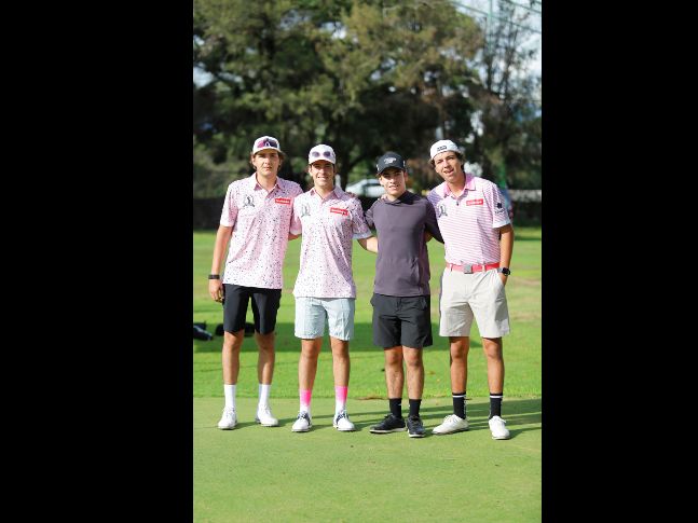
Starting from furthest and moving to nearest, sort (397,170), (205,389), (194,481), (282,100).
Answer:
(282,100) → (205,389) → (397,170) → (194,481)

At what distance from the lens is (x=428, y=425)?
6.70 meters

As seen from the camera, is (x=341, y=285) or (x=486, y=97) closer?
(x=341, y=285)

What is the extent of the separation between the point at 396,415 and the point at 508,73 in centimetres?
3176

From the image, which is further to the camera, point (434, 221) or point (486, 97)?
point (486, 97)

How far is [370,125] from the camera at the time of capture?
120 feet

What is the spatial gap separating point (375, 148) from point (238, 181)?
30453 millimetres

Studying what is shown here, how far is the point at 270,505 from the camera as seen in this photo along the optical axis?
487cm

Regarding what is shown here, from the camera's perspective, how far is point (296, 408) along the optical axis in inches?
288

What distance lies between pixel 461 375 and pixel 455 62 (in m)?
30.5

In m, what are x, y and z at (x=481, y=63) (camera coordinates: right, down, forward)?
(4.71, -7.05, 36.48)

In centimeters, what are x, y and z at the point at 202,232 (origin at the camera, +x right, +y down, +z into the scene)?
(-449, -89, 3160)

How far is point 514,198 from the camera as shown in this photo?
1439 inches

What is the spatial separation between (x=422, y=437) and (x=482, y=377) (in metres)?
2.89

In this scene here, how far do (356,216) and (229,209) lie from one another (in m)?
0.80

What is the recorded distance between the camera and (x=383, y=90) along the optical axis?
3670 cm

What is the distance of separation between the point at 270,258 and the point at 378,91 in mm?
30655

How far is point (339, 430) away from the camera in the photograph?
6428 millimetres

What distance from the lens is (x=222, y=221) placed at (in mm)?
6500

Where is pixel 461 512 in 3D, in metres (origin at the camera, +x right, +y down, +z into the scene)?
(0.52, 1.17, 4.78)

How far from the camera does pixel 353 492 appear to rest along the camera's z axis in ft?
16.6

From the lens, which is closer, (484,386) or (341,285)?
(341,285)

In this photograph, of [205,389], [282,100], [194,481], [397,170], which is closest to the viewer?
[194,481]
